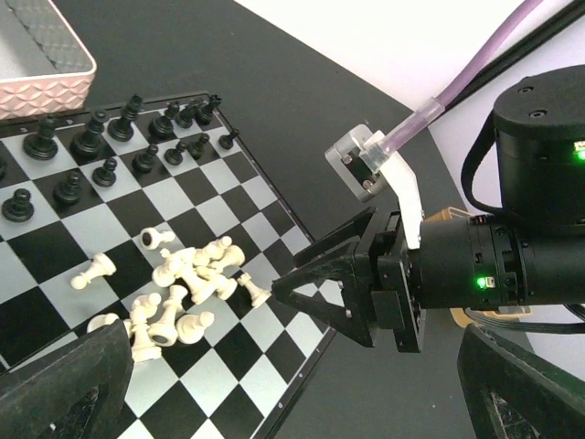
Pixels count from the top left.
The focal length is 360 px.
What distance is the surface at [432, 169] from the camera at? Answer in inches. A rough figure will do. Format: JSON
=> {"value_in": 31}
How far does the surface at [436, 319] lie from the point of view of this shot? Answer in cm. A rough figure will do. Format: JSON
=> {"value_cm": 50}
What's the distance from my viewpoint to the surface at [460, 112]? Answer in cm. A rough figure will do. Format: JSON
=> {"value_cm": 92}
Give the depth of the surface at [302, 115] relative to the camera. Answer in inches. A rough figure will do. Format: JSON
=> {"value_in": 21}
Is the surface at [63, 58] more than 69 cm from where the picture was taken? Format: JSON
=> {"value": false}
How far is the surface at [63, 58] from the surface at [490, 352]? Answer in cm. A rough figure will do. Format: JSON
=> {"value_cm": 34}
